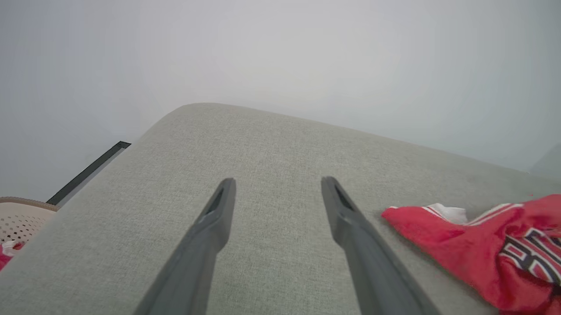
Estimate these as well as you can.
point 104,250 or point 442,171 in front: Point 104,250.
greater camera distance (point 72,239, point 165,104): Point 165,104.
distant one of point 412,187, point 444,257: Point 412,187.
